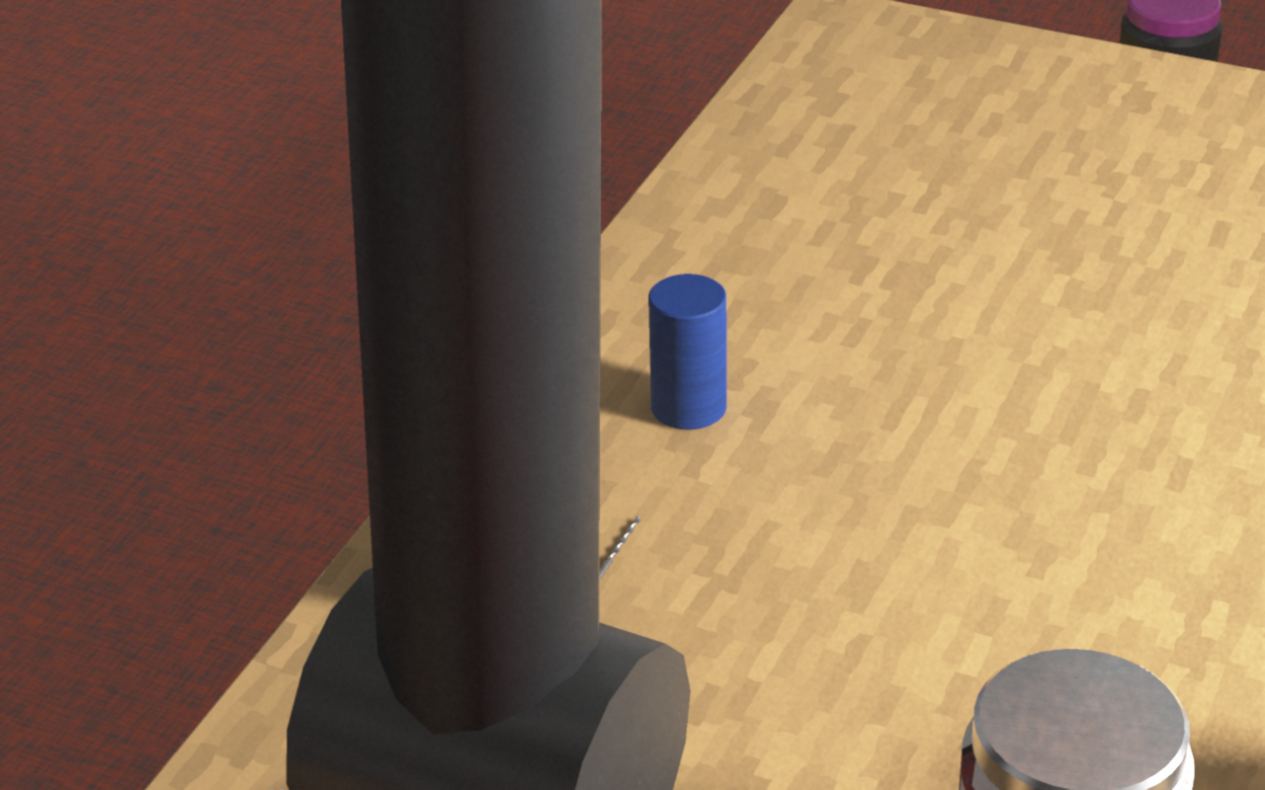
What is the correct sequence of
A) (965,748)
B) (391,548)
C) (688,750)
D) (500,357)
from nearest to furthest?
(500,357), (391,548), (965,748), (688,750)

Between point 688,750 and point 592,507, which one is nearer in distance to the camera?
point 592,507

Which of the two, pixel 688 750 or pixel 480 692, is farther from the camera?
pixel 688 750

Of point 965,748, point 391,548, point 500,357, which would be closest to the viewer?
point 500,357

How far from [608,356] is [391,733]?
418 mm

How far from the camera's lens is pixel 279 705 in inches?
43.12

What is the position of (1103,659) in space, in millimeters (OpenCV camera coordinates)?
(174, 98, 960)

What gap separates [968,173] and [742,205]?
0.417 feet

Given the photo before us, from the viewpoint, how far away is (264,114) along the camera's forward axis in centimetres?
329.2

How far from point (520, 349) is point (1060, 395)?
0.51 meters

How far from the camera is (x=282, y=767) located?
41.96 inches

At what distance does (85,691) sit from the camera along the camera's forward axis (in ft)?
8.04

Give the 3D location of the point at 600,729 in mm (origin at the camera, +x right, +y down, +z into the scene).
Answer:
(-11, 113, 881)

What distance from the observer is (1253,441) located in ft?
4.01

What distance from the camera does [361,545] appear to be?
1.18 metres

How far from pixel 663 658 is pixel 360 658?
107mm

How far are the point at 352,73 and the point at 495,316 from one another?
8.6cm

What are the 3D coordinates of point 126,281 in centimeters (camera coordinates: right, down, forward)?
(-58.5, -13.1, 299.7)

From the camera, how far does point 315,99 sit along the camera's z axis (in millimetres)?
3319

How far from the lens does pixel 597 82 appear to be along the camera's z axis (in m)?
0.79

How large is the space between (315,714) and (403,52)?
0.879 ft

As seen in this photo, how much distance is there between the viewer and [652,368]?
1231mm

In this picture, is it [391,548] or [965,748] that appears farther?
[965,748]
